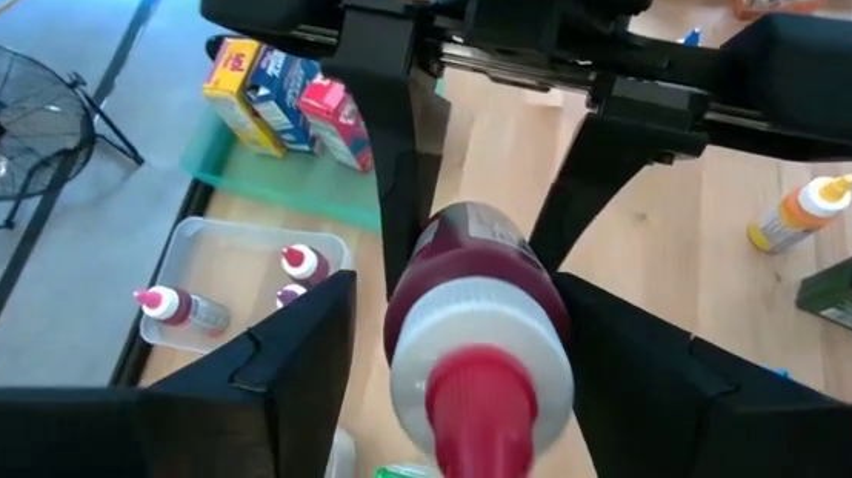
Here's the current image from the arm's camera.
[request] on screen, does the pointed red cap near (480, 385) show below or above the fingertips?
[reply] The pointed red cap near (480, 385) appears below the fingertips in the image.
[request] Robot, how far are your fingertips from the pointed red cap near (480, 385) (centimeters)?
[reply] Approximately 4.5 centimetres.
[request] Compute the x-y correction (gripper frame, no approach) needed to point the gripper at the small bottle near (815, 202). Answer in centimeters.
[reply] You'd move 29.8 centimetres to the right and 6.8 centimetres down.
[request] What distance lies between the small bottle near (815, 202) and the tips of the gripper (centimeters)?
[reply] The gap is 39.7 centimetres.
